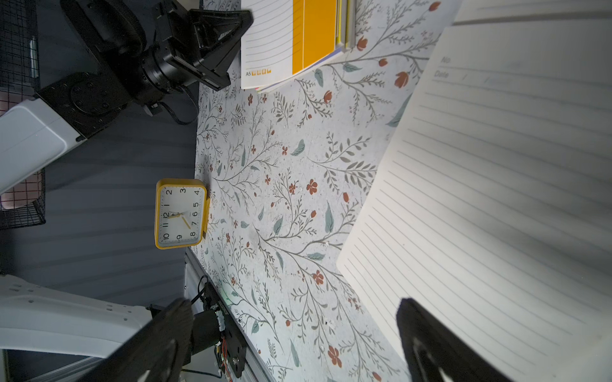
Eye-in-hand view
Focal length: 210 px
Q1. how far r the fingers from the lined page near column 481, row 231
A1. 12.7cm

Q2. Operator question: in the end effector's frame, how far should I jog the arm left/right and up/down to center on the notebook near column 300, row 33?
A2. right: 0.2cm, up: 12.2cm

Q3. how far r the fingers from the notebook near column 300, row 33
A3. 24.2cm

